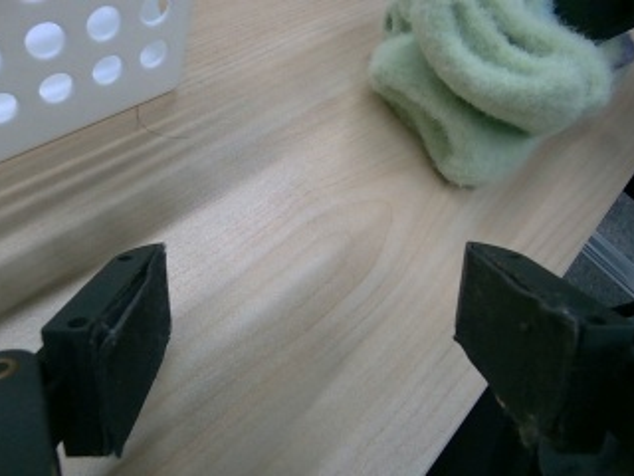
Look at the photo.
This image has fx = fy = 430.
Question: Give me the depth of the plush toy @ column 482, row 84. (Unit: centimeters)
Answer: 13.3cm.

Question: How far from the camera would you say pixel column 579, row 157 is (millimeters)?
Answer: I'd estimate 207mm.

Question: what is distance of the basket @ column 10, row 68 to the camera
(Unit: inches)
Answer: Approximately 3.7in.

